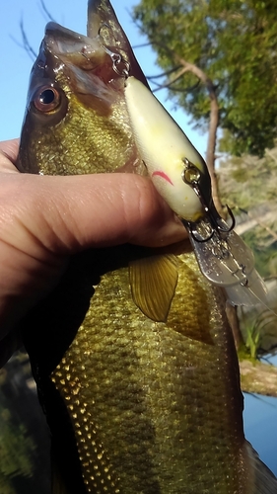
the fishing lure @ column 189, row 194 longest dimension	9.2 cm.
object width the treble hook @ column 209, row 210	1.4 cm.
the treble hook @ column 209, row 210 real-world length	2.4 cm.
